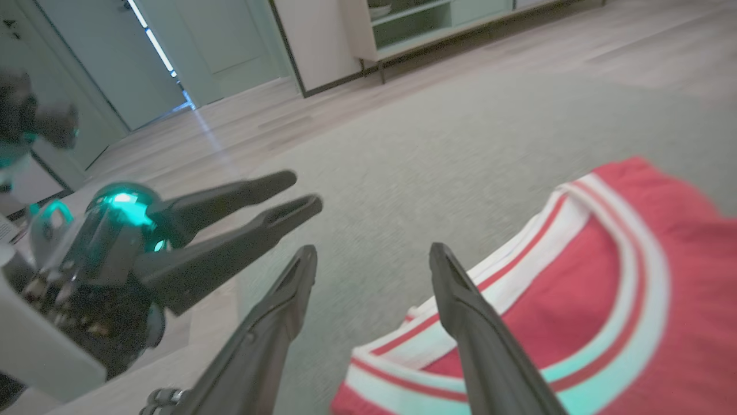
In this picture, how far from the camera is the spot at (577,289)?
Answer:
12.6 cm
Is the distance from the camera to the spot at (423,394) greater than the distance to the spot at (111,110)? Yes or no?
Answer:
no
Is the spot at (352,220) out past 10 cm from the camera? Yes or no?
Answer:
yes
For the spot at (470,167) and the spot at (635,190), whose distance to the camera is larger?
Answer:
the spot at (470,167)
Check whether the distance from the camera to the spot at (510,279) is below 6 cm. Yes or no?
Answer:
no
Please compute the straight-line distance between the spot at (470,167) and the spot at (111,110).
Answer:
359.0 cm
